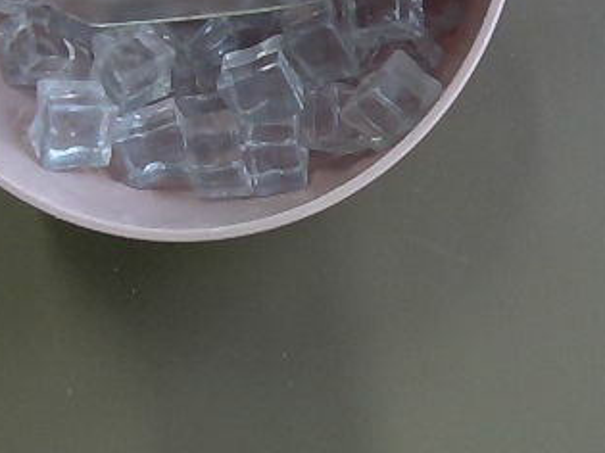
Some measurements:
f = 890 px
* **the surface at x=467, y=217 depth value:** 352 millimeters
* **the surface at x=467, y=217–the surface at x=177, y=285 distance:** 122 millimeters
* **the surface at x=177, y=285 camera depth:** 372 millimeters
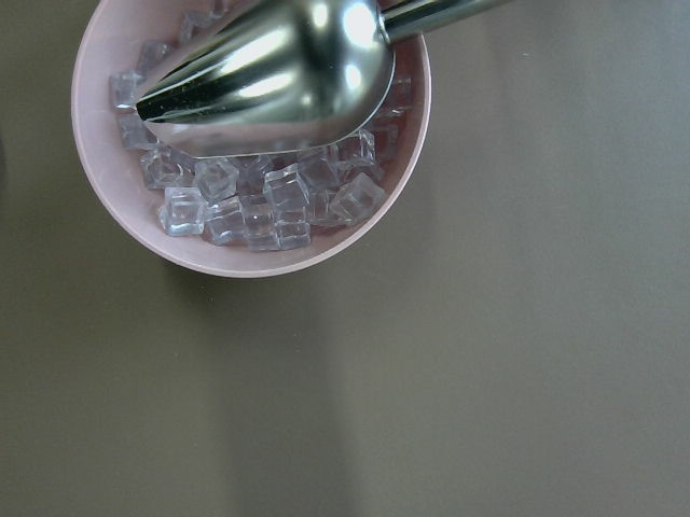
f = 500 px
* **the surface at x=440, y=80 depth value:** 366 millimeters
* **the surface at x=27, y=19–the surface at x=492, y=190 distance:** 381 millimeters
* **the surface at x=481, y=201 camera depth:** 362 millimeters
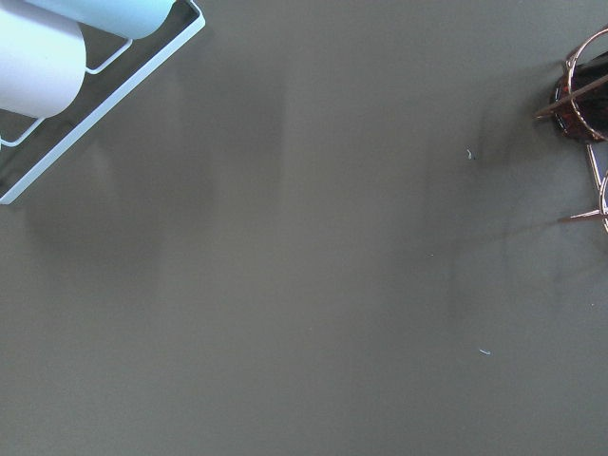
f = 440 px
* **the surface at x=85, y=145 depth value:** 366 millimeters
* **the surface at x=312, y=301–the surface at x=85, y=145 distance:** 228 millimeters
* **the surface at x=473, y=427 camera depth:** 361 millimeters
